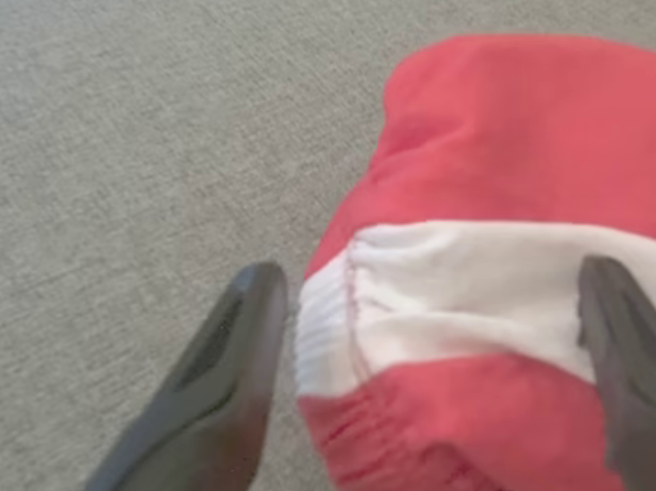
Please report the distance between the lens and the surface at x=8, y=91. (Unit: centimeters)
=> 19.3 cm
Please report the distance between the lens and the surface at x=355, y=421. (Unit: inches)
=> 4.4 in
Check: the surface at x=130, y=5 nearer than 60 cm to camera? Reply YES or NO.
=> YES
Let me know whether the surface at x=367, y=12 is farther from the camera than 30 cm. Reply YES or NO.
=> NO
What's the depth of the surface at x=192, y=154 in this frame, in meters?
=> 0.184 m
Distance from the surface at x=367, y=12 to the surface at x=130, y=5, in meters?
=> 0.070 m
